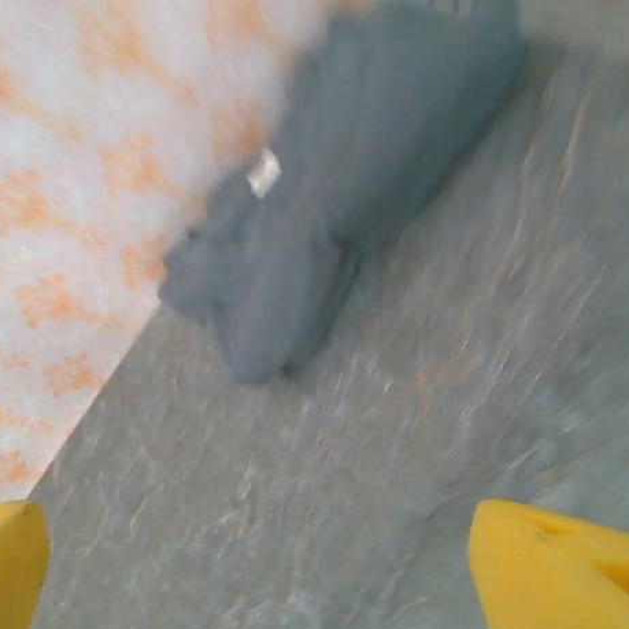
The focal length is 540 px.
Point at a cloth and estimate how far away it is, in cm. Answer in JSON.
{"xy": [404, 82], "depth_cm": 30.9}
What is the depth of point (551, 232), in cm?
28.3
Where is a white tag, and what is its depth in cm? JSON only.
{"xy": [265, 171], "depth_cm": 39.5}
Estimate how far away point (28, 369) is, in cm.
50.8
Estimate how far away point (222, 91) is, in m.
0.428
